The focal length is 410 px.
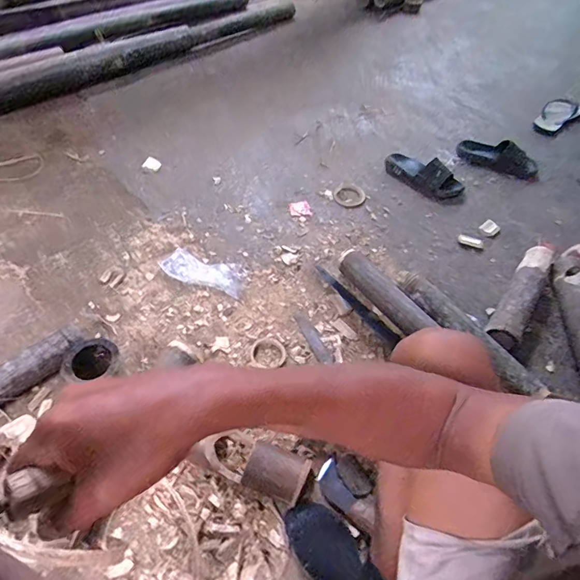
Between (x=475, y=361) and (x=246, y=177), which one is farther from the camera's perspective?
(x=246, y=177)

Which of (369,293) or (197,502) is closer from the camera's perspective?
(197,502)

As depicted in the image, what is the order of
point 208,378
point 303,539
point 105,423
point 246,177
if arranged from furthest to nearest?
point 246,177 > point 303,539 > point 208,378 > point 105,423

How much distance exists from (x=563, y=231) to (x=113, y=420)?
133.5 cm

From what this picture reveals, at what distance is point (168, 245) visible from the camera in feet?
3.49

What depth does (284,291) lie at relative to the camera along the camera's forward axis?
1001 millimetres

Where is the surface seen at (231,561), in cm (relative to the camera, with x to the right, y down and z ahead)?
(-9.3, 43.1, 65.6)

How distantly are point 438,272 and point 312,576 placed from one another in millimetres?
732

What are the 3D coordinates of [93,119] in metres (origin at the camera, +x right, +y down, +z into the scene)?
(-0.647, -0.563, 1.363)

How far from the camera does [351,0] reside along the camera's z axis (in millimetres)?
2021

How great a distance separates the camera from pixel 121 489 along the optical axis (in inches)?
9.63

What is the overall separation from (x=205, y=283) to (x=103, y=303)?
234 mm

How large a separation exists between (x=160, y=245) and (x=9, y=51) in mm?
1189

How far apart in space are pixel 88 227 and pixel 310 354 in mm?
665

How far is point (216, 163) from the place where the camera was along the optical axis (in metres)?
1.27

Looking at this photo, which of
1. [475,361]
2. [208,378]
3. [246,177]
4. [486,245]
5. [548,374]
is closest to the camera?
[208,378]

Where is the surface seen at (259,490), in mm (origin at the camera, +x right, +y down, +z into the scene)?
(-53, 348, 717)

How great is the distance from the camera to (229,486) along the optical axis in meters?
0.72

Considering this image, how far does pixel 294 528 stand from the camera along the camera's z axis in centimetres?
68.9

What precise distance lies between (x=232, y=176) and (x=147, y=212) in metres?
0.28

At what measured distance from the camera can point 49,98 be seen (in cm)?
137.3

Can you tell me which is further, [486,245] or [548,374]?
[486,245]

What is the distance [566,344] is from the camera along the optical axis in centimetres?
90.8
